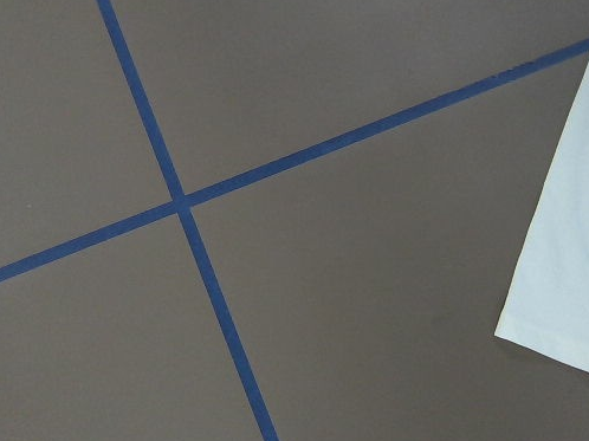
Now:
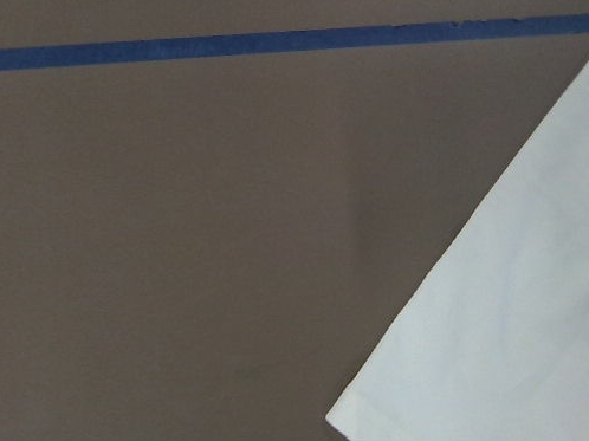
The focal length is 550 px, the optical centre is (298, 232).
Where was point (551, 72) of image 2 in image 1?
[563, 86]
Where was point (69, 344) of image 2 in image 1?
[329, 332]
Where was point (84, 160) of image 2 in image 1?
[305, 222]
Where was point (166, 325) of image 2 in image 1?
[381, 305]
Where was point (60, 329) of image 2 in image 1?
[321, 324]
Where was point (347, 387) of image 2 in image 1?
[501, 313]
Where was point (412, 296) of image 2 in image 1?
[522, 247]
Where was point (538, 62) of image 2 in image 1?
[552, 82]
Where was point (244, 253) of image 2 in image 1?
[412, 250]
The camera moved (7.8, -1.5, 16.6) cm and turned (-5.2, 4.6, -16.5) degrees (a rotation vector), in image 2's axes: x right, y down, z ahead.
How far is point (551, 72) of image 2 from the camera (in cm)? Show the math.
In image 1: (563, 86)
Lens distortion: small
With the camera's turn undone = (563, 86) rotated by (5.2, -4.6, 16.5) degrees = (553, 113)
Disparity in y = 113 - 72 = 41 px
Pixels from centre = 113 - 232 = -119 px
Depth = (focal length × move down - pixels from centre × move ahead) / disparity = (550 × (-1.5) - (-119) × 16.6) / 41 = (-825 - (-1975.4)) / 41 = 1150.4 / 41 = 28.1 cm
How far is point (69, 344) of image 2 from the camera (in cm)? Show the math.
In image 1: (329, 332)
Lens distortion: small
With the camera's turn undone = (329, 332) rotated by (5.2, -4.6, 16.5) degrees = (263, 280)
Disparity in x = 263 - 69 = 194 px
Pixels from centre = 263 - 298 = -35 px
Depth = (focal length × move right - pixels from centre × move ahead) / disparity = (550 × 7.8 - (-35) × 16.6) / 194 = (4290 - (-581)) / 194 = 4871 / 194 = 25.1 cm
